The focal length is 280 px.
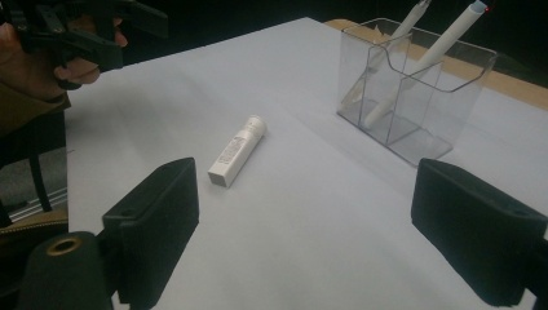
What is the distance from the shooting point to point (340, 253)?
21.7 cm

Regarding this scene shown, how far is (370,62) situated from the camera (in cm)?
27.0

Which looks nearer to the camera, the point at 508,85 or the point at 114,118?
the point at 114,118

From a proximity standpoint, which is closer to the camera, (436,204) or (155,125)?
(436,204)

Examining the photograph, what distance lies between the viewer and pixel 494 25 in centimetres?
166.7

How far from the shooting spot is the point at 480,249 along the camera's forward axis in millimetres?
70

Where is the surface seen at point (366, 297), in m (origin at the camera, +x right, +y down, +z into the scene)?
(0.063, 0.098, 0.192)

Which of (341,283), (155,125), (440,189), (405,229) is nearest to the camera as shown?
(440,189)

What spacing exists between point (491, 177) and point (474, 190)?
0.799ft

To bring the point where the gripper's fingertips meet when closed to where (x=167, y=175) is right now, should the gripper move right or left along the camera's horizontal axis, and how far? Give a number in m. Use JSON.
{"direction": "left", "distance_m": 0.039}

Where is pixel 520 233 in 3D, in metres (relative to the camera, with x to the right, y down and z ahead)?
(0.054, 0.017, 0.061)

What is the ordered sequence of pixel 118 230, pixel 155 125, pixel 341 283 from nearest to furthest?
pixel 118 230, pixel 341 283, pixel 155 125

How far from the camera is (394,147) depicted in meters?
0.290

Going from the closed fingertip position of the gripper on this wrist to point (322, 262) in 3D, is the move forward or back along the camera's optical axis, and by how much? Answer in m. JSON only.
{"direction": "forward", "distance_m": 0.100}

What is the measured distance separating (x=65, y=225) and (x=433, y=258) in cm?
35.9

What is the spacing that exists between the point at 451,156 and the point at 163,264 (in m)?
0.301

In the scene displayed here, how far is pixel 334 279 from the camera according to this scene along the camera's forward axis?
0.203 m

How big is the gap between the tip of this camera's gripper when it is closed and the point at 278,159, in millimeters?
188

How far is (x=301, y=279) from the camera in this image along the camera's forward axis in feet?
0.670

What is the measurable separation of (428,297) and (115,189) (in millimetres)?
287

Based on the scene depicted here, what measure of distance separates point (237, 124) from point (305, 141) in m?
0.091

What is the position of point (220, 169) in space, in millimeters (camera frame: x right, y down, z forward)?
(-51, 14, 266)

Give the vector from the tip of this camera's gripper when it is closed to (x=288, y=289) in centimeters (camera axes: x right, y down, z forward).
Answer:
(0.2, 9.0, 8.7)

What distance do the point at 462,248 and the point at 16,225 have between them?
15.22 inches

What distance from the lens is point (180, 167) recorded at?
8.4 cm

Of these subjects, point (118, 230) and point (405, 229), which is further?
point (405, 229)

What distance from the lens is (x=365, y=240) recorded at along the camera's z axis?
0.224 m
